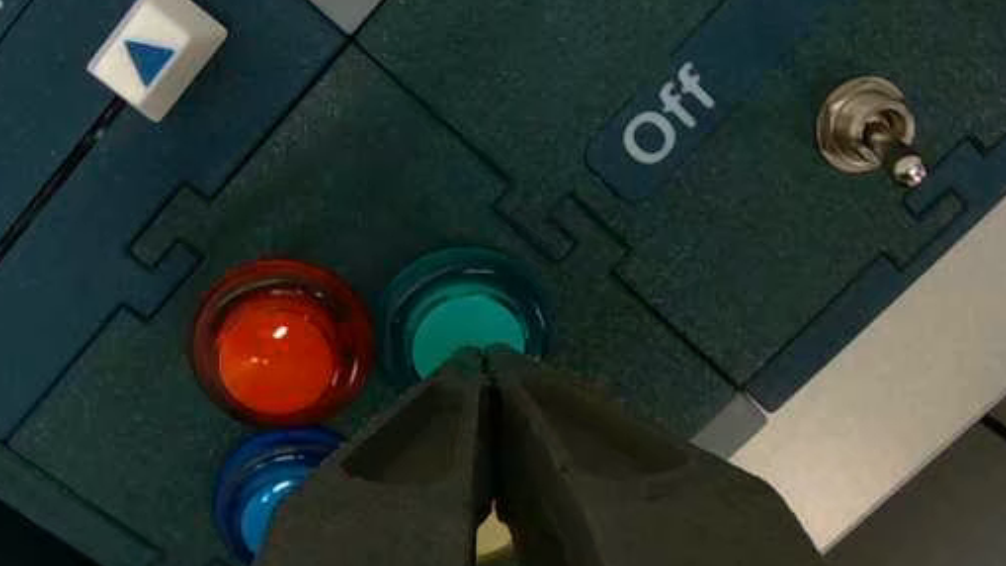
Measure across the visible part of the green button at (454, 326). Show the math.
Real span: about 1.8 cm
Edge pixels: (412, 337), (515, 311)
Apparent span = sqrt((515 - 412)^2 + (337 - 311)^2) = 106 px
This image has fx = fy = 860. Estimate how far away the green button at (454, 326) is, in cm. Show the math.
Depth = focal length * real span / apparent span = 860 * 1.8 / 106 = 14.6 cm
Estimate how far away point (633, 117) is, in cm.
14.8
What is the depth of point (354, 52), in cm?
14.2
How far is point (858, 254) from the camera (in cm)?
15.9
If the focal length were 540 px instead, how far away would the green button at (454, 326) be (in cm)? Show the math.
Depth = focal length * real span / apparent span = 540 * 1.8 / 106 = 9.2 cm
